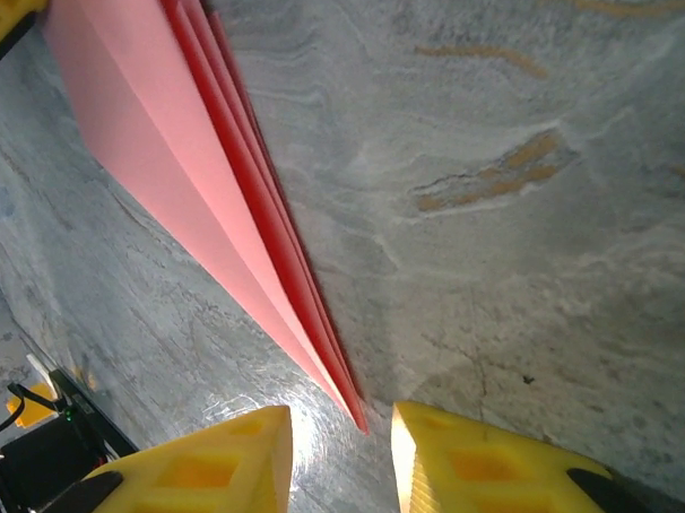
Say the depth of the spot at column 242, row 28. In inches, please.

~3.3 in.

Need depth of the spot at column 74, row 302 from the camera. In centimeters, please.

~27.9 cm.

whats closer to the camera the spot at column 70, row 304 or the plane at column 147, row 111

The plane at column 147, row 111.

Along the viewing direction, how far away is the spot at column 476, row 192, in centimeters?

~6.3 cm.

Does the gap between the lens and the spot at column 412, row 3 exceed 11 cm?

No.

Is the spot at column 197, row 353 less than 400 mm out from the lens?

Yes.

